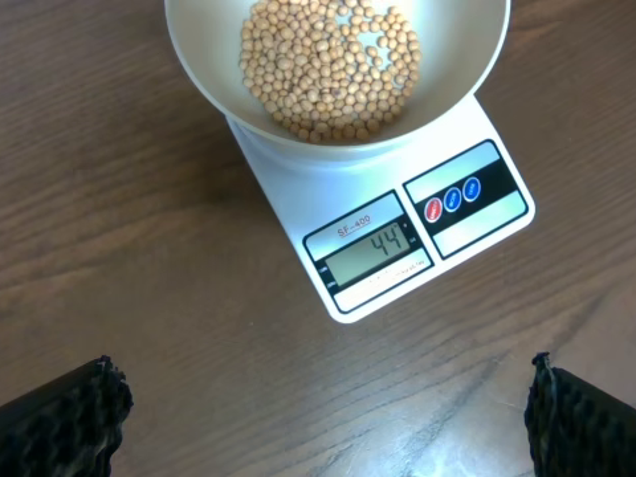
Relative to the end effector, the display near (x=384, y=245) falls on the right.
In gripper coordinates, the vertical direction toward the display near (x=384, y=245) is down.
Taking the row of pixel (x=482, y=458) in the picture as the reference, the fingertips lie above it.
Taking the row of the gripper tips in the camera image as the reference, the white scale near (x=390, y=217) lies above it.
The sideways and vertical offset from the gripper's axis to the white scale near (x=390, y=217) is 37 mm to the right and 36 mm down.
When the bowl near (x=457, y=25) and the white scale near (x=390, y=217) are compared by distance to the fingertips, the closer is the white scale.
